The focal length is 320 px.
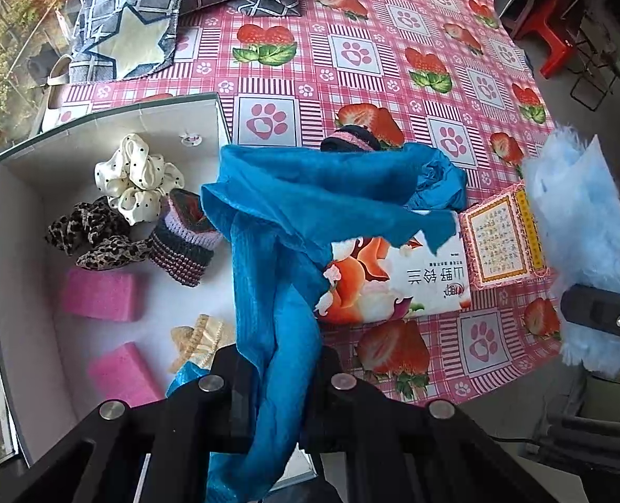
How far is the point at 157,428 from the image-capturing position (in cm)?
6.4

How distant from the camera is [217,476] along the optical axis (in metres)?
0.065

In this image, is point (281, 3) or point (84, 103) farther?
point (281, 3)

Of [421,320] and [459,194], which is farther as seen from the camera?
[421,320]

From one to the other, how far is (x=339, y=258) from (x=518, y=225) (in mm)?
151

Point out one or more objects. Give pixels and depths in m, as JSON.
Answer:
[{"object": "open white box", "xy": [20, 218], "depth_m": 0.199}, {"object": "blue cloth", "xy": [282, 259], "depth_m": 0.096}, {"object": "white carton", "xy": [392, 280], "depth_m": 0.252}, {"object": "polka-dot scrunchie", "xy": [136, 178], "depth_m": 0.228}, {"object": "leopard scrunchie", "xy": [94, 236], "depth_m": 0.214}]

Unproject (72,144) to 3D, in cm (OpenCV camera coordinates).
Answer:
(-19.7, -8.9, 20.5)

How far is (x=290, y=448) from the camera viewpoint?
0.069m

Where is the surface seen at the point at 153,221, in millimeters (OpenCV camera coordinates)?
(-144, -27, 272)

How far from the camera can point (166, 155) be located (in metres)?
0.275

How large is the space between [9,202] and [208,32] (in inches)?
12.65

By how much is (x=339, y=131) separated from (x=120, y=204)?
0.698 feet

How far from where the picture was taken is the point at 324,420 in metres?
0.073

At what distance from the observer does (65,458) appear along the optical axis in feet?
0.143

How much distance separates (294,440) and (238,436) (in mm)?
15

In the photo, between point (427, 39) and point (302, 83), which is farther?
point (427, 39)

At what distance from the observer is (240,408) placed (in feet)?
0.235

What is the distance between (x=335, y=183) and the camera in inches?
3.32
